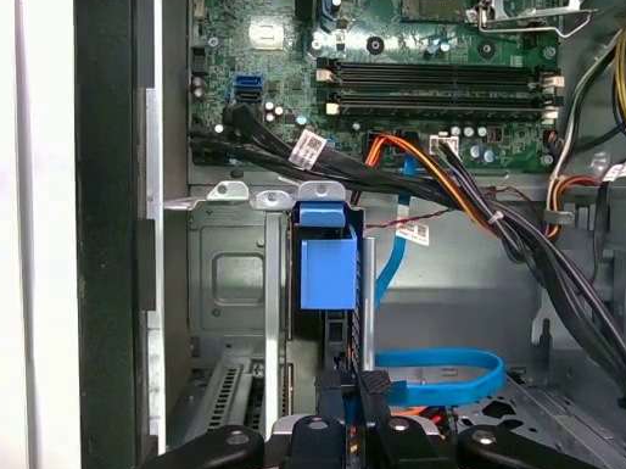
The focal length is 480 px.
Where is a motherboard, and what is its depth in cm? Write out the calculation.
Position in the image: (334, 15)
Edge pixels: (190, 40), (557, 40)
Size in the image = 557 − 190 = 367 px
Real size ≈ 24.4 cm
Depth = focal length × real size / size in the image = 480 × 24.4 / 367 = 31.9 cm
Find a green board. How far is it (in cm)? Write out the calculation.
Position in the image: (250, 33)
Edge pixels: (190, 40), (555, 40)
Size in the image = 555 − 190 = 365 px
Real size ≈ 24.4 cm
Depth = focal length × real size / size in the image = 480 × 24.4 / 365 = 32.1 cm
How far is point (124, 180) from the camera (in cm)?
15.9
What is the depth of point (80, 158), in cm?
15.8
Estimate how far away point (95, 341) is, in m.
0.160
